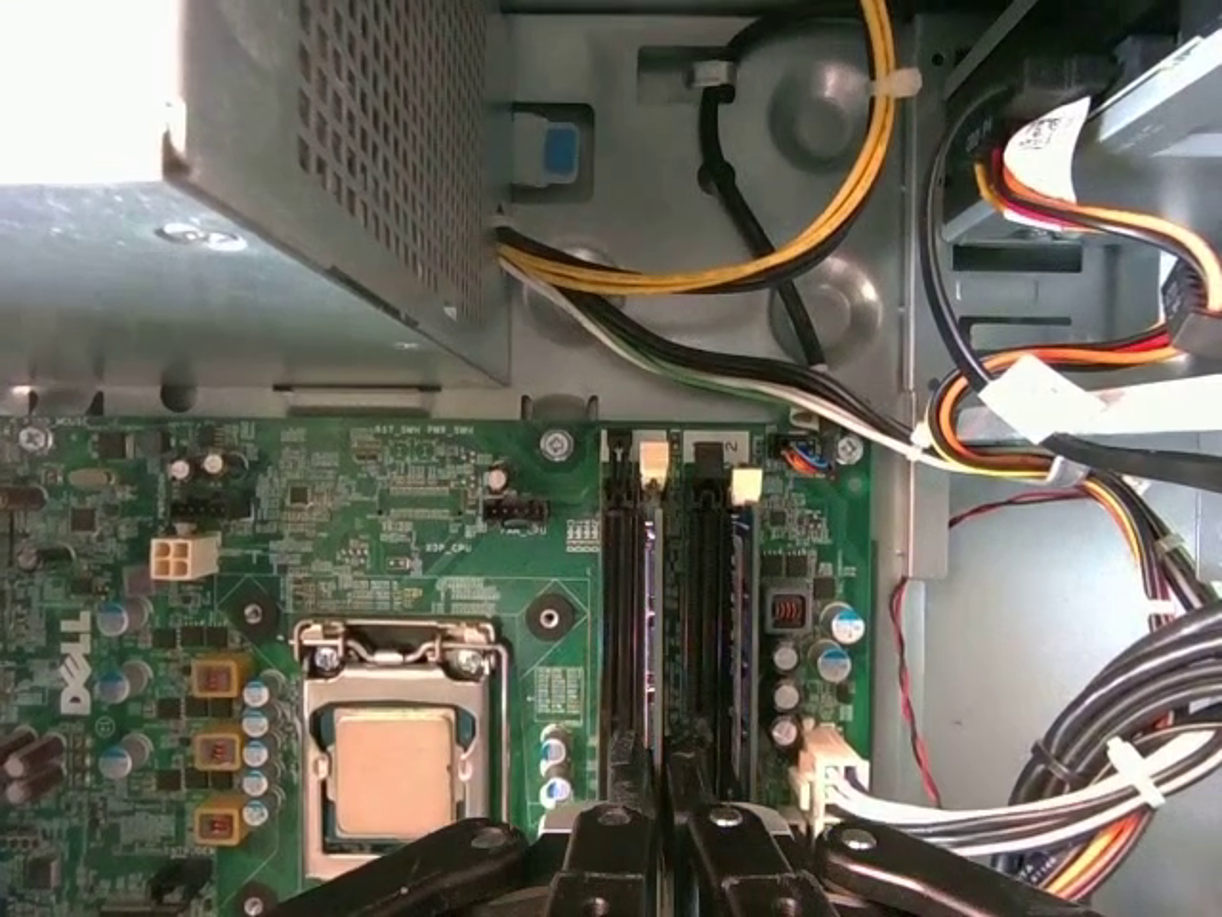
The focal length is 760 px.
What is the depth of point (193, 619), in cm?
19.0
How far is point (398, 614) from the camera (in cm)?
19.0
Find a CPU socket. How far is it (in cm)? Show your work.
Position in the image: (392, 767)
Edges: (304, 751), (507, 742)
Size in pixels = sqrt((507 - 304)^2 + (751 - 742)^2) = 203 px
Physical size ≈ 4.9 cm
Distance = focal length * physical size / size in pixels = 760 * 4.9 / 203 = 18.3 cm
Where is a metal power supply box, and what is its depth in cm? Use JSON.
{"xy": [251, 213], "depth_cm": 5.8}
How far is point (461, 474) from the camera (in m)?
0.190
